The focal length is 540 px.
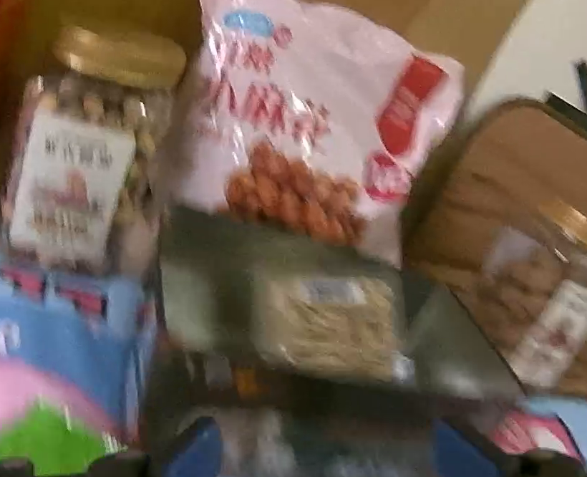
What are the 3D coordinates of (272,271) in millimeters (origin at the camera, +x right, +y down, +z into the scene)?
(-11, 17, 275)

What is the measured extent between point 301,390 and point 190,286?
0.07m

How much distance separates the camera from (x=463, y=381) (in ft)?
0.82

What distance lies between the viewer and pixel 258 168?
1.134 ft

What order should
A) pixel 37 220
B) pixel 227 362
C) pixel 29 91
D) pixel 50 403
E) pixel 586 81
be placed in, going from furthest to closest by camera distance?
pixel 586 81
pixel 37 220
pixel 29 91
pixel 50 403
pixel 227 362

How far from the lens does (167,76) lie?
30.5cm

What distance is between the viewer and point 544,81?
45.8 centimetres

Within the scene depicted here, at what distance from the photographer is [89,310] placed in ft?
0.99

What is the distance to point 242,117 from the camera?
342mm

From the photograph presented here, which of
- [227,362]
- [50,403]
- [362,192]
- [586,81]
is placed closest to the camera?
[227,362]

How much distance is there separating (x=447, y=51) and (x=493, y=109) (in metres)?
0.07

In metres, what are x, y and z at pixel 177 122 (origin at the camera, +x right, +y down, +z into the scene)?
(-0.078, -0.079, 0.348)

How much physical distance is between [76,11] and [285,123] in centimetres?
18.1

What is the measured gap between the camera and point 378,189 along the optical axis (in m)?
0.38

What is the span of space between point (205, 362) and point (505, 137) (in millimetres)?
384

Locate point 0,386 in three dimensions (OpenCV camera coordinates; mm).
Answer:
(-144, 67, 223)

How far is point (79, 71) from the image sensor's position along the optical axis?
10.64 inches

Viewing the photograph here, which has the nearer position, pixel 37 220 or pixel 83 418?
pixel 83 418

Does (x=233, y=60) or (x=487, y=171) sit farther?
(x=487, y=171)

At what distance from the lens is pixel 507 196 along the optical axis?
492 millimetres

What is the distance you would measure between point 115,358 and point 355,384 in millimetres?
139

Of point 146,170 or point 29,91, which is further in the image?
point 146,170

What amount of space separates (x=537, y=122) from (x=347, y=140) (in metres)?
0.22
